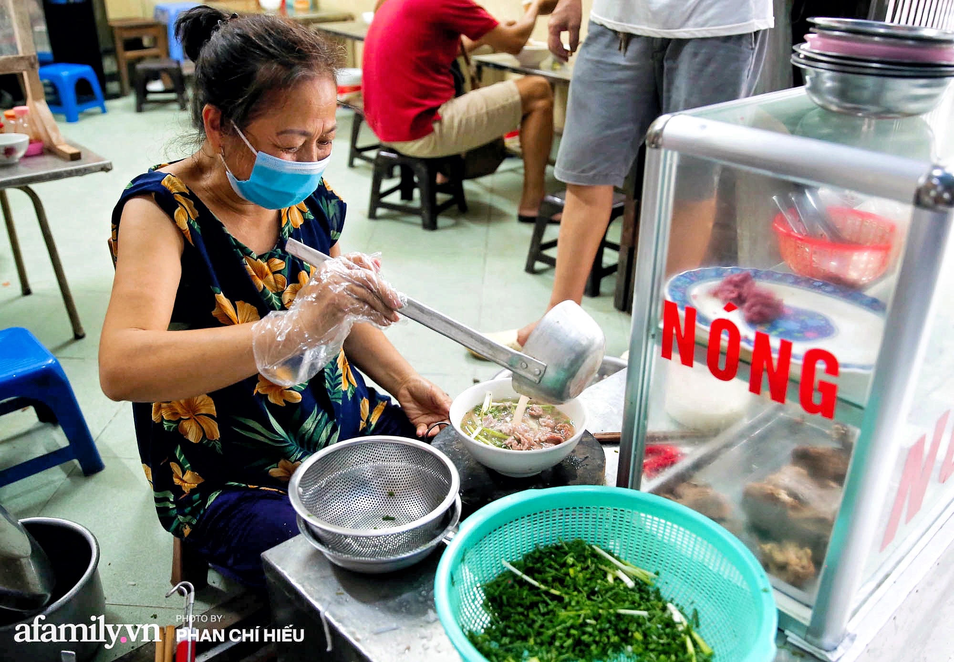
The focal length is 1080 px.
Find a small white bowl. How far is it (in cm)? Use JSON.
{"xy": [505, 455], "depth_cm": 160.0}
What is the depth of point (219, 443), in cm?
179.5
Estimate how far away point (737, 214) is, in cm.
137.2
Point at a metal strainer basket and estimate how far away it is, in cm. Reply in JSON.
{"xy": [374, 495], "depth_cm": 161.9}
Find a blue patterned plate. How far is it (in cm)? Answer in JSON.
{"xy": [799, 317], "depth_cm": 132.9}
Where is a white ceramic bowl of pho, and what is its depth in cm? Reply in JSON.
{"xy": [528, 436], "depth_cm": 170.0}
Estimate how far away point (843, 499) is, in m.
1.30
